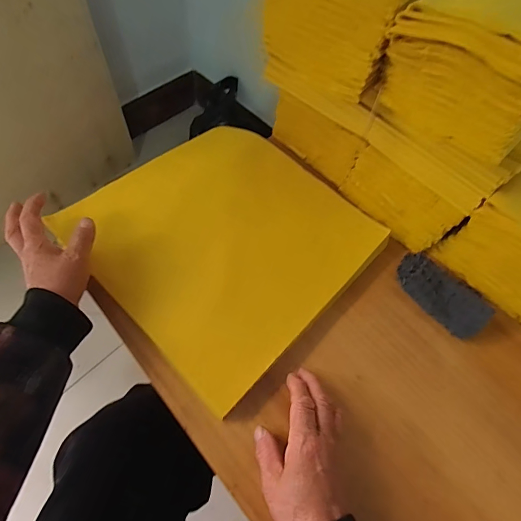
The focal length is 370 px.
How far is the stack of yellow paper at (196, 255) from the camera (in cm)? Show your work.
Edges: (44, 217), (240, 400)
Actual size ~ 33.1 cm
Apparent size = sqrt((240 - 44)**2 + (400 - 217)**2) = 268 px
Distance = focal length * actual size / apparent size = 370 * 33.1 / 268 = 45.7 cm
